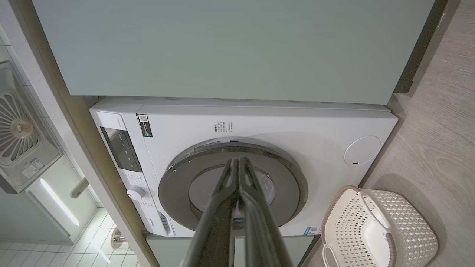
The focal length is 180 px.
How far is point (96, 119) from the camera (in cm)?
47.3
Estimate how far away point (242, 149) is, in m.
0.465
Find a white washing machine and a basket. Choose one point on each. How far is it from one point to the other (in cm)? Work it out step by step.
White washing machine: at (310, 143), depth ≈ 50.3 cm
Basket: at (386, 221), depth ≈ 38.7 cm
Offset across the image ≈ 21.1 cm
Depth offset = 50.3 − 38.7 = 11.6 cm
Straight-line distance = √(offset across the image² + depth offset²) = √(21.1² + 11.6²) = 24.1 cm
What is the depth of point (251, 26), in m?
0.348
